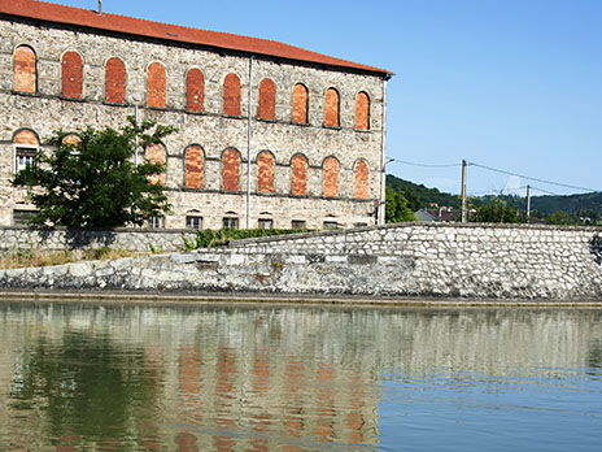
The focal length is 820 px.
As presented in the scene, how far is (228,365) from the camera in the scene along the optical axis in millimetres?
14859

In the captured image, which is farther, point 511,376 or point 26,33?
point 26,33

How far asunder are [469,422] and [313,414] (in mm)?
2098

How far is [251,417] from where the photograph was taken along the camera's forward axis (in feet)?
35.6

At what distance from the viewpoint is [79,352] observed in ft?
51.7

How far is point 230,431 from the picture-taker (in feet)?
33.1

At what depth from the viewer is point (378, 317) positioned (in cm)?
2525

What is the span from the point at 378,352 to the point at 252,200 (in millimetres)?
27700

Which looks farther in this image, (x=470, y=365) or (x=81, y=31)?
(x=81, y=31)

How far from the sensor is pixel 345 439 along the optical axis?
9980 mm

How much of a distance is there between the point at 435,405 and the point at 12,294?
18721 millimetres

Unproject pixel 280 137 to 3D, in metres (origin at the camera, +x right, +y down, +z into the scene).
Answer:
(-1.10, -4.89, 45.05)

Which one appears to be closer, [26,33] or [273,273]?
[273,273]

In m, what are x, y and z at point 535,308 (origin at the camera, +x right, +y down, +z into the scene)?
(8.97, 3.16, 31.10)

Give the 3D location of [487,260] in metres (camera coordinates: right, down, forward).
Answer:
(7.42, 1.37, 32.38)

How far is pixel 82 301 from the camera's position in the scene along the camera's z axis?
2671 cm

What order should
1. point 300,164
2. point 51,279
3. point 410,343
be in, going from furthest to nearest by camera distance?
point 300,164 → point 51,279 → point 410,343

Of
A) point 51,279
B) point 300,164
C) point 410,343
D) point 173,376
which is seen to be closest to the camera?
point 173,376

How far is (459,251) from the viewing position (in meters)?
32.2

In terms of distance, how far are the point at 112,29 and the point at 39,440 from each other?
33.8 m

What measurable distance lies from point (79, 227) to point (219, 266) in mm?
5488

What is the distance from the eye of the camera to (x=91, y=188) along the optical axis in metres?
30.8

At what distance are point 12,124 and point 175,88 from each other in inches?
327
